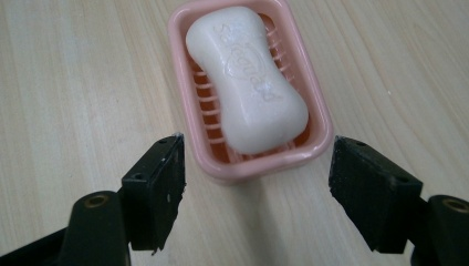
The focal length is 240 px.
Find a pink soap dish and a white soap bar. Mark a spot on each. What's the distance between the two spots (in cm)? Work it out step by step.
Pink soap dish: at (233, 167), depth ≈ 13.8 cm
White soap bar: at (262, 105), depth ≈ 13.2 cm
Offset in the image plane ≈ 3.8 cm
Depth offset = 13.8 − 13.2 = 0.6 cm
Straight-line distance = √(offset in the image plane² + depth offset²) = √(3.8² + 0.6²) = 3.8 cm
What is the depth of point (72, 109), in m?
0.173
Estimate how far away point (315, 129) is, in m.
0.146
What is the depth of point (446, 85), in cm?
19.0
